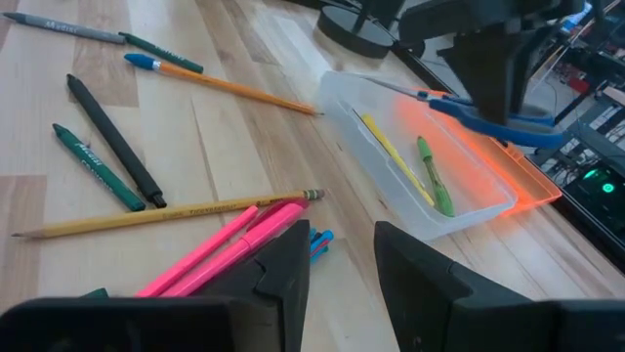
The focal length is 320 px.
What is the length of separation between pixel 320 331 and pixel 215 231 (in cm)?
9.0

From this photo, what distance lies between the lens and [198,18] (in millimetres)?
422

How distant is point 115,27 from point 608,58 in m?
3.278

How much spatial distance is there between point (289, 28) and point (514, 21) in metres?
0.395

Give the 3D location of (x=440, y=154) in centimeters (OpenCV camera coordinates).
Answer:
(15.1, -2.9, 37.7)

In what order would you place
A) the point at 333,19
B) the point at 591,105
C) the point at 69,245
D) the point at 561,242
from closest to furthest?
the point at 69,245, the point at 561,242, the point at 333,19, the point at 591,105

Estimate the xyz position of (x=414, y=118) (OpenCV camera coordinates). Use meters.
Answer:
(0.130, -0.077, 0.408)

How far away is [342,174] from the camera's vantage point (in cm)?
30.0

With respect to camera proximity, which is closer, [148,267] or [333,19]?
[148,267]

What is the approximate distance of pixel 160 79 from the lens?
0.966 feet

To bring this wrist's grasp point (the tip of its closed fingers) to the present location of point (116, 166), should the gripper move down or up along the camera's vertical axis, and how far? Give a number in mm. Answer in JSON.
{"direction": "up", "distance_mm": 26}

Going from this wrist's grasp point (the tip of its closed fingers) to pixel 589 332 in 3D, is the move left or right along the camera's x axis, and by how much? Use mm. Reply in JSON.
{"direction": "right", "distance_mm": 21}

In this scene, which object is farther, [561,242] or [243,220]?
[561,242]

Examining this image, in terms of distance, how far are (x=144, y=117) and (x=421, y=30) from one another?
21.4 centimetres

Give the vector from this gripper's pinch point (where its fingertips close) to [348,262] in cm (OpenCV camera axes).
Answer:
(1.4, 4.2, 12.0)

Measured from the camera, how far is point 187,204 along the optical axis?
0.676ft

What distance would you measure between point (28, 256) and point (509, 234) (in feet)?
1.308

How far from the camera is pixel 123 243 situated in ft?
0.578

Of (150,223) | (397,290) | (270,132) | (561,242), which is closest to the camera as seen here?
(397,290)

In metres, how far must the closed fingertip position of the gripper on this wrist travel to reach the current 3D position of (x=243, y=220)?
0.119

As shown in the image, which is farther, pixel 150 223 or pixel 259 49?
pixel 259 49

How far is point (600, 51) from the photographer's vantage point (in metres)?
2.416

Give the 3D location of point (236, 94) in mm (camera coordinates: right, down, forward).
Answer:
(-79, -87, 327)

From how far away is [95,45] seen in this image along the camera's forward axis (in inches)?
11.53

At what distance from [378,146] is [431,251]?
0.219 meters

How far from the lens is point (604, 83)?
248.9 cm

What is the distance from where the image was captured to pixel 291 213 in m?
0.228
